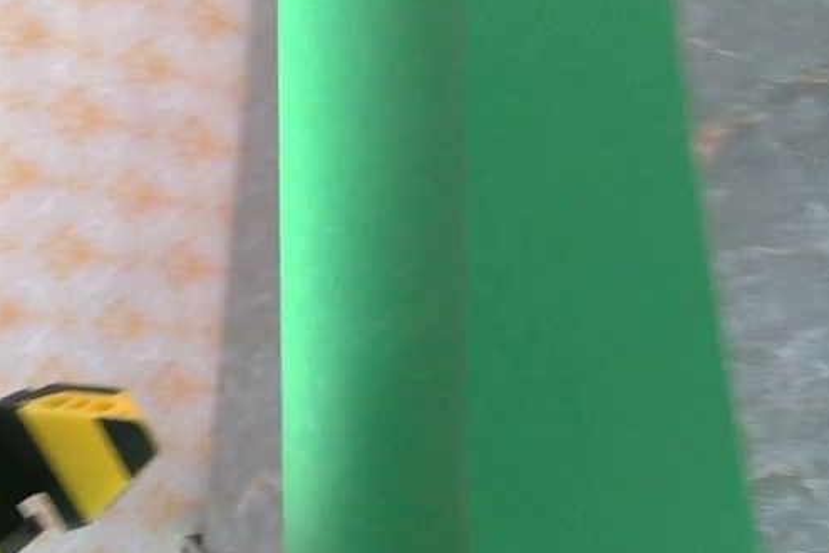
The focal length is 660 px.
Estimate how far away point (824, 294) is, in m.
0.21
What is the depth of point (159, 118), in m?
0.73
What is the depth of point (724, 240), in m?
0.24
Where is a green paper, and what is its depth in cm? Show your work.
Location: (369, 9)
Opposite edges: (281, 344), (464, 342)
Apparent span = sqrt((464 - 281)**2 + (344 - 342)**2) = 183 px
Real span ~ 1.5 cm
Distance from the camera = focal length * real span / apparent span = 660 * 1.5 / 183 = 5.4 cm
